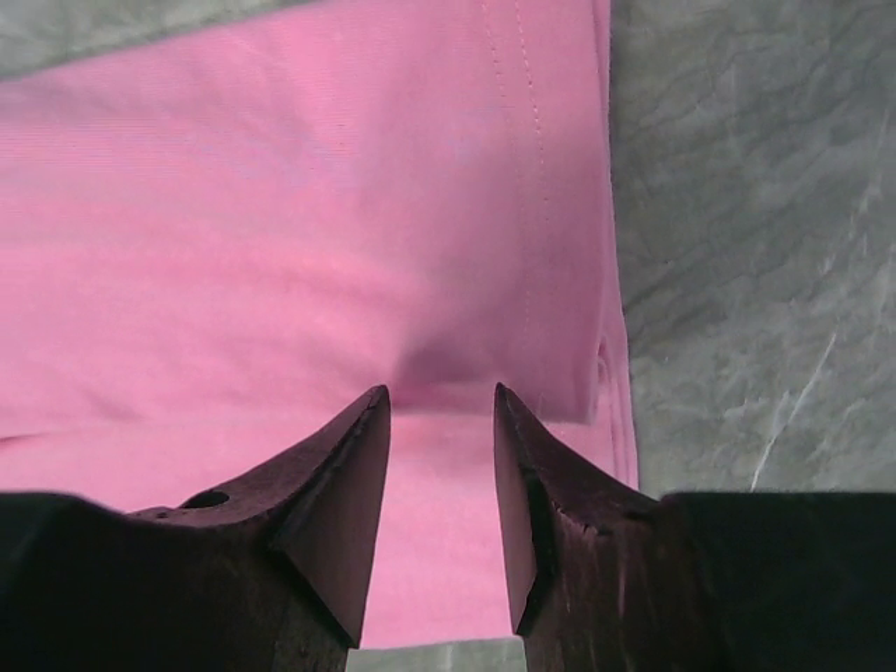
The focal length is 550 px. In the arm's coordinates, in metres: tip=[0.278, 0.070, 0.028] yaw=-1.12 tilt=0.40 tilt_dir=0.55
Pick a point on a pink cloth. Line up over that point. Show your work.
Pink cloth: pixel (272, 216)
Going straight down, the gripper lands at: (444, 371)
Offset right in the image ~ -0.044 m
Offset up in the image ~ 0.047 m
Image right, in the arm's axes = (cos(yaw), sin(yaw)) = (cos(-1.12), sin(-1.12)) = (0.436, -0.900)
Image up, in the arm's axes = (-sin(yaw), cos(yaw)) = (0.900, 0.436)
Move = offset right * image right + offset up * image up = -0.044 * (0.436, -0.900) + 0.047 * (0.900, 0.436) = (0.023, 0.060) m
Goal = tip + move = (0.278, 0.070) + (0.023, 0.060) = (0.301, 0.130) m
Length of the move = sqrt(0.023**2 + 0.060**2) = 0.064 m
Lined up already (within 0.02 m)? 0.064 >= 0.02, so no
